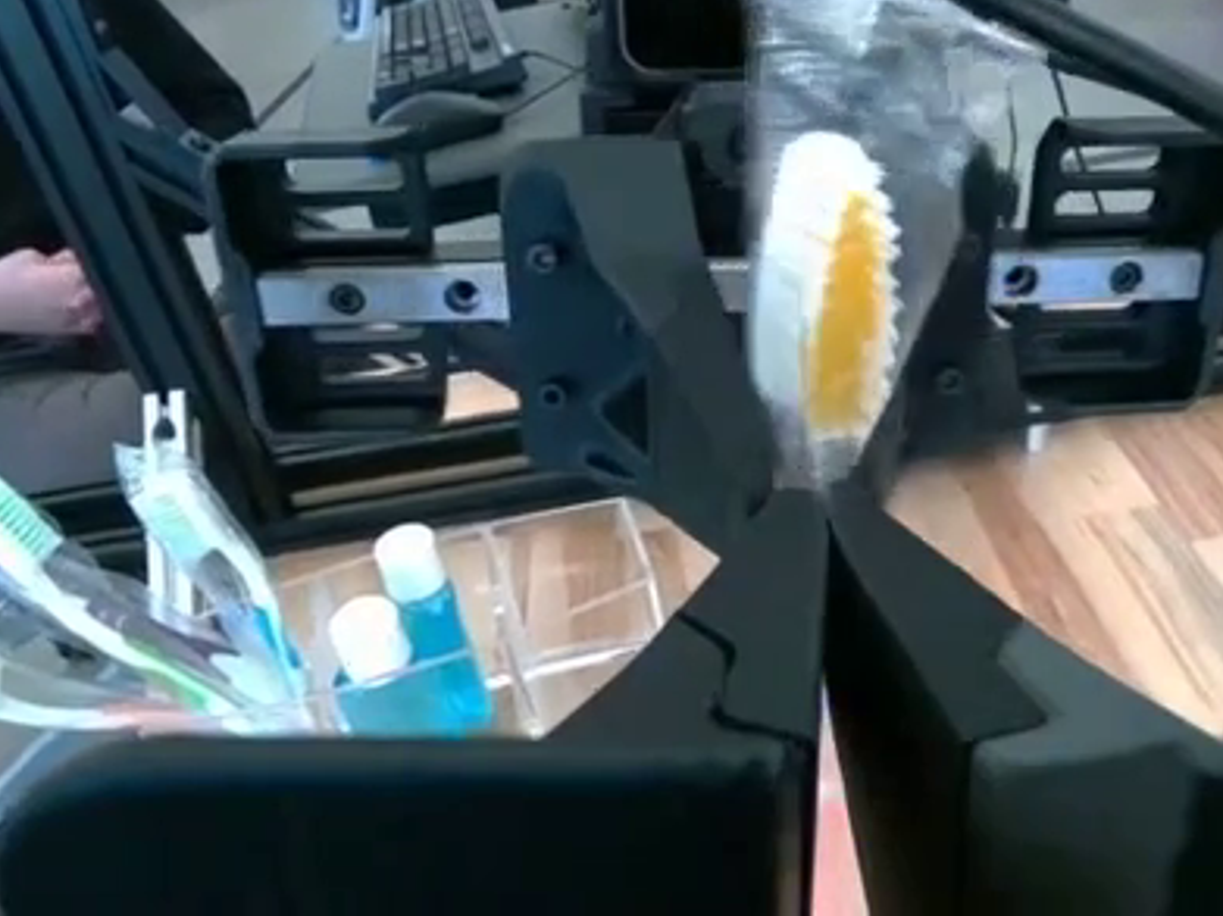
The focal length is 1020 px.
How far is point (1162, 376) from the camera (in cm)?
19.9
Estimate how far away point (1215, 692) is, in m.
0.39
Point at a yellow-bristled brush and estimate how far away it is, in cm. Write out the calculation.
Pixel: (824, 286)
Endpoints: (755, 287), (896, 287)
Size in the image = 896 - 755 = 141 px
Actual size ~ 1.6 cm
Distance from the camera = focal length * actual size / size in the image = 1020 * 1.6 / 141 = 11.6 cm
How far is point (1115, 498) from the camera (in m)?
0.49
